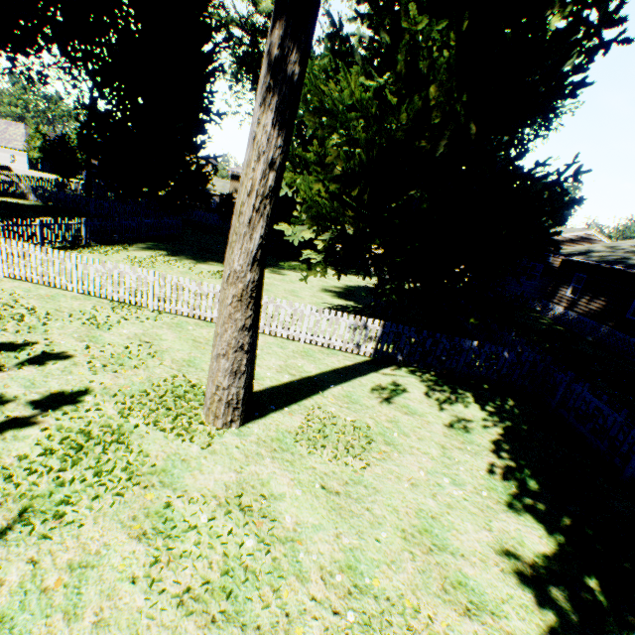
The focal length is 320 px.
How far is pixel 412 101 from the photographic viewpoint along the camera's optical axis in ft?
30.8

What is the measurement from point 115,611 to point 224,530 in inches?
49.8

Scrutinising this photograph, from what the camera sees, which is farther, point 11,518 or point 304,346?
point 304,346

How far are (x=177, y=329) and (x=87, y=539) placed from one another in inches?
245

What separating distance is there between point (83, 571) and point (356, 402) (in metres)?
5.48

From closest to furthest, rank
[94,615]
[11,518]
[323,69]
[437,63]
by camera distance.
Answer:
[94,615] → [11,518] → [437,63] → [323,69]

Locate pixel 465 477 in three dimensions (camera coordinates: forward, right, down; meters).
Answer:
(5.93, 2.77, 2.99)

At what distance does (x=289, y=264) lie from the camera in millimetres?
11344

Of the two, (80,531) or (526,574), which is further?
(526,574)

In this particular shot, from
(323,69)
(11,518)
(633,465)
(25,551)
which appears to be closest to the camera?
(25,551)

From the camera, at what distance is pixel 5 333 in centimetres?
736

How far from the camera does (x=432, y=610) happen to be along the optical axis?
146 inches

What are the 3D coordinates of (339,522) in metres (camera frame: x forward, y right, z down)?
(4.54, 0.32, 2.93)

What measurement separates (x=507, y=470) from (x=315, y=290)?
12446mm

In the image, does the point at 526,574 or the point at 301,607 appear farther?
the point at 526,574

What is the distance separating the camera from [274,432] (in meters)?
6.05

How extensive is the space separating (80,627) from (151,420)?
3018mm

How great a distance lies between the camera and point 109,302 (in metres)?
10.2

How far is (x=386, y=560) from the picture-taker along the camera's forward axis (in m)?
4.16

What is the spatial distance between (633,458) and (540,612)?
4708 mm

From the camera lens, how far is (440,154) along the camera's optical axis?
1136cm

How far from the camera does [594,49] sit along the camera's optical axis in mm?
8867

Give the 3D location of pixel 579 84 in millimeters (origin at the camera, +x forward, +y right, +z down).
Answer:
(9734, 8046, -7133)
